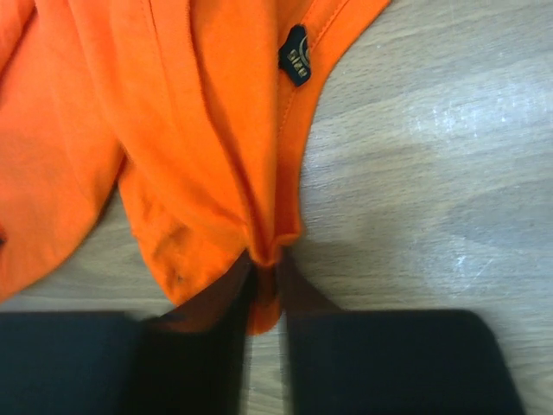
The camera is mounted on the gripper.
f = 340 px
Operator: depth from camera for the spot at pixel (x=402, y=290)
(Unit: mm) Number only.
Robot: 145
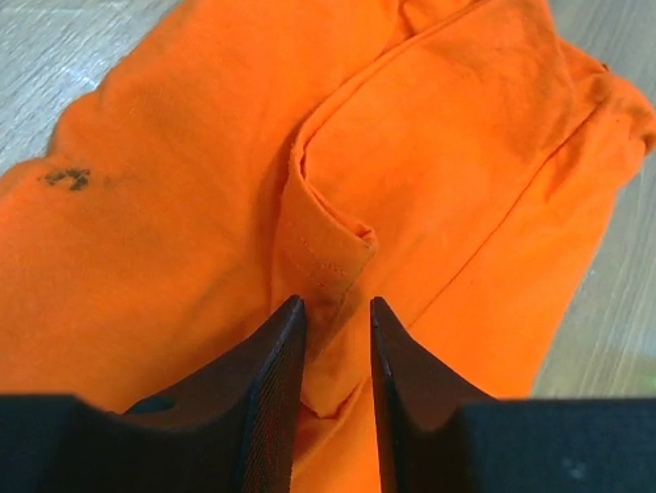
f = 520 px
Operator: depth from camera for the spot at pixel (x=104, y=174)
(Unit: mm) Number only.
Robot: 131
